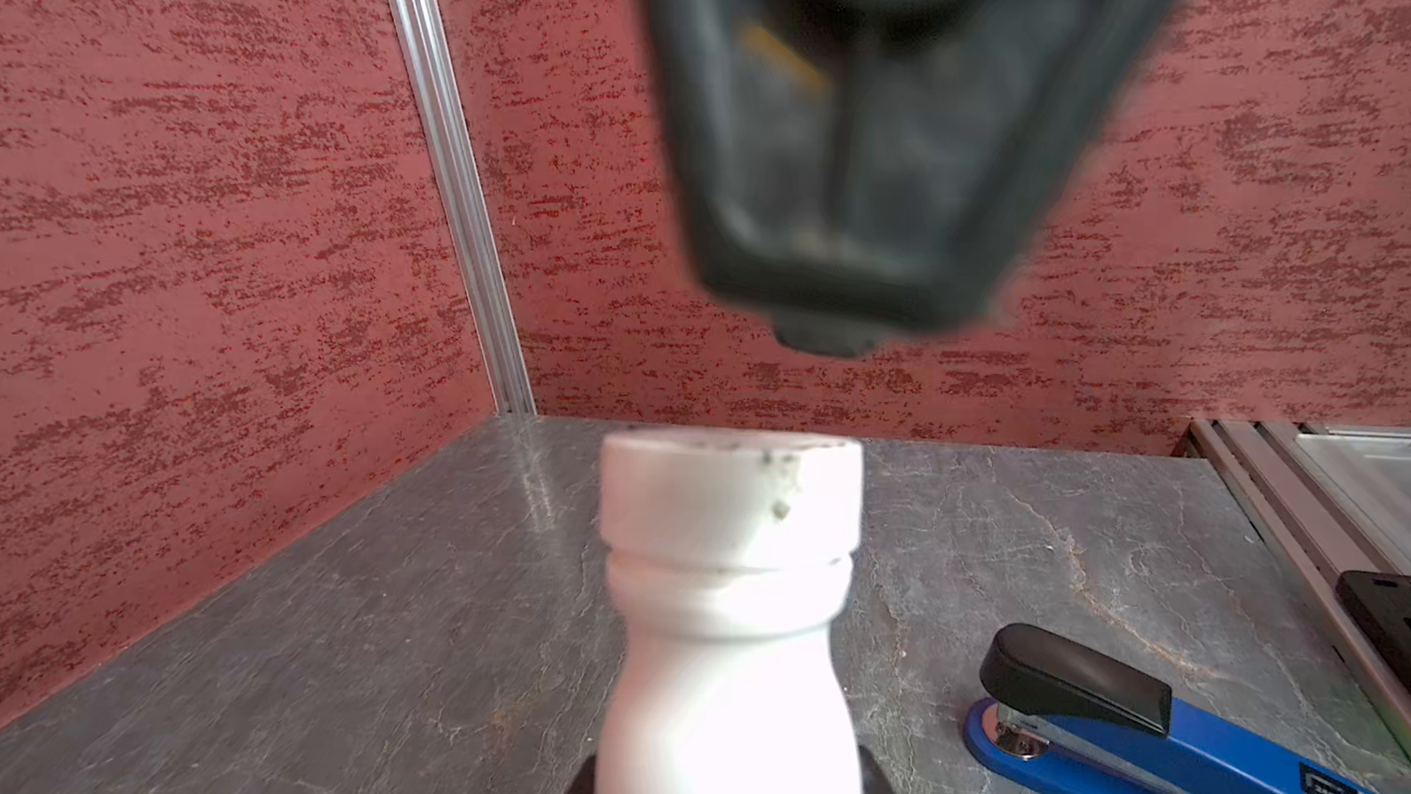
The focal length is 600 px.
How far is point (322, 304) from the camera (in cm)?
54.9
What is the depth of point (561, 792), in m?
0.28
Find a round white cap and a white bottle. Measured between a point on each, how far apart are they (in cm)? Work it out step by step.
Round white cap: at (711, 499), depth ~ 6.2 cm
White bottle: at (729, 776), depth ~ 6.3 cm
Difference in the image plane ~ 2.7 cm
Depth difference = 6.3 - 6.2 = 0.1 cm
Straight-line distance = sqrt(difference in the image plane**2 + depth difference**2) = sqrt(2.7**2 + 0.1**2) = 2.7 cm
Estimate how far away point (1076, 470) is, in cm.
47.9
